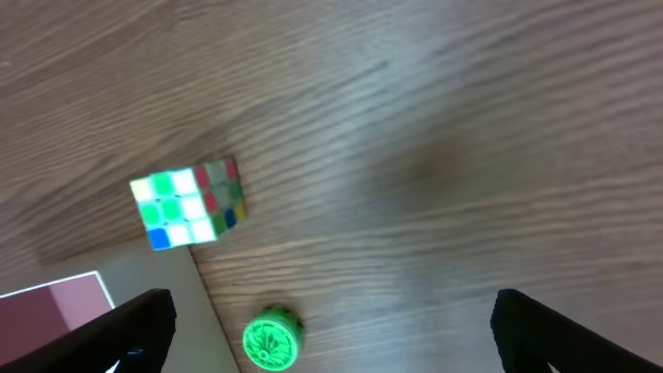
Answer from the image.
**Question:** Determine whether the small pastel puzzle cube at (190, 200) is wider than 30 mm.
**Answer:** yes

